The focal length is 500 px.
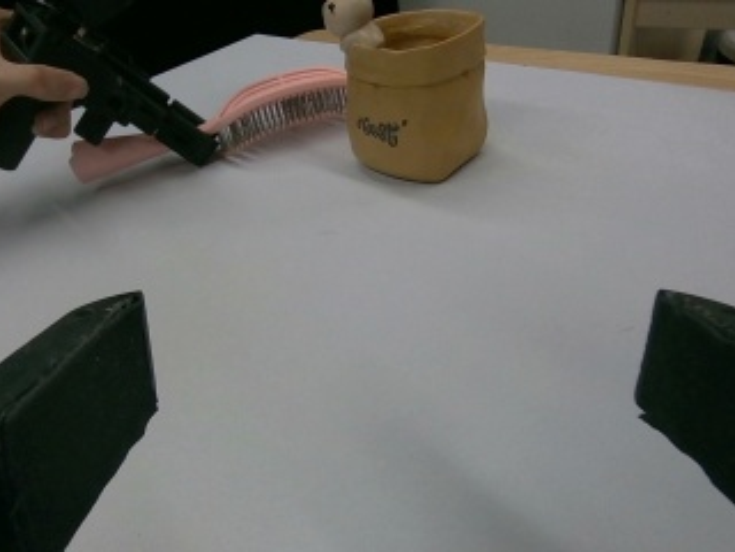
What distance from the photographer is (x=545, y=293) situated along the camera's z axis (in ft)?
0.692

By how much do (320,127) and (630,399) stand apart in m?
0.295

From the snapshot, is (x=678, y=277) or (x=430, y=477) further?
(x=678, y=277)

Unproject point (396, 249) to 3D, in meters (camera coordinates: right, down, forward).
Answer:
(0.014, -0.013, 0.251)

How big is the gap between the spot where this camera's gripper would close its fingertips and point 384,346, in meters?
0.093

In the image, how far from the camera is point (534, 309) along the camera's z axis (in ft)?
0.673

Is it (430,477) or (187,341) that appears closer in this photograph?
(430,477)

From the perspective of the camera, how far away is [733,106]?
0.305 m

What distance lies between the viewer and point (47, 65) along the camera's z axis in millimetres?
290

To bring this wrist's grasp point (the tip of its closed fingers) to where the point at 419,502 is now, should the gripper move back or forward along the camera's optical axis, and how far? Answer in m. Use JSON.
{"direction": "forward", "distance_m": 0.040}

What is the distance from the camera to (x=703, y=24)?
1.194 metres

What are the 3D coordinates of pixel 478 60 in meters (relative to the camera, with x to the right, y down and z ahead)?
(0.059, -0.114, 0.266)

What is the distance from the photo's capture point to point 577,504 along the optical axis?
144 millimetres

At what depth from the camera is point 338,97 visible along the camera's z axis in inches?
14.38

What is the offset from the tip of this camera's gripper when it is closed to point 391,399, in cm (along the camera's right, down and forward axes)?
(0.4, 3.8, 7.0)

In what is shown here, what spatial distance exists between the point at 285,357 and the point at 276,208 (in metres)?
0.123

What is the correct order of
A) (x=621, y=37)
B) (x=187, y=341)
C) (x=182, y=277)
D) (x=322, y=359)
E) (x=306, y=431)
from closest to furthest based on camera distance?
(x=306, y=431)
(x=322, y=359)
(x=187, y=341)
(x=182, y=277)
(x=621, y=37)

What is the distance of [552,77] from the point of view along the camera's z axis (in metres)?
0.383

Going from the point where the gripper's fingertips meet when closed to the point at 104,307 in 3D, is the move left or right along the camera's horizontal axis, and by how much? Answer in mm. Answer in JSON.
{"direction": "left", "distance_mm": 47}

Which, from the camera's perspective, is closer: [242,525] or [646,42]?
[242,525]

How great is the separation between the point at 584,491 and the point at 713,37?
1.984 meters

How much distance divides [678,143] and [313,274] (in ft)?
0.708

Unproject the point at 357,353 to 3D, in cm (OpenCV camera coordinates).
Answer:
(-0.4, 3.1, 20.3)

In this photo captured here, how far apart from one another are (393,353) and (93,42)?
0.939 ft

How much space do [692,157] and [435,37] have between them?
0.156 m

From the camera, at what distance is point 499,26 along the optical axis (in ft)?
4.860

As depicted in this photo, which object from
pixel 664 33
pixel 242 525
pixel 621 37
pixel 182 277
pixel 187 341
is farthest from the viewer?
pixel 664 33
